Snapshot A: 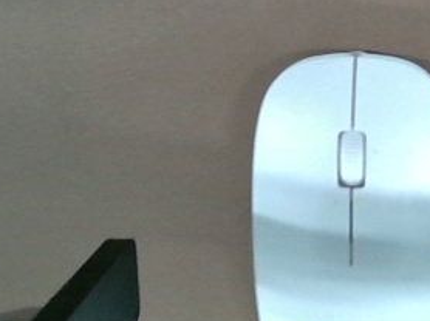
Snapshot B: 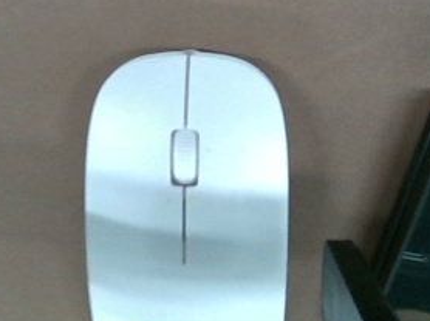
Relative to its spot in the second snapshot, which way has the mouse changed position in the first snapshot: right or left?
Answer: Right
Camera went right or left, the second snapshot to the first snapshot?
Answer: Left
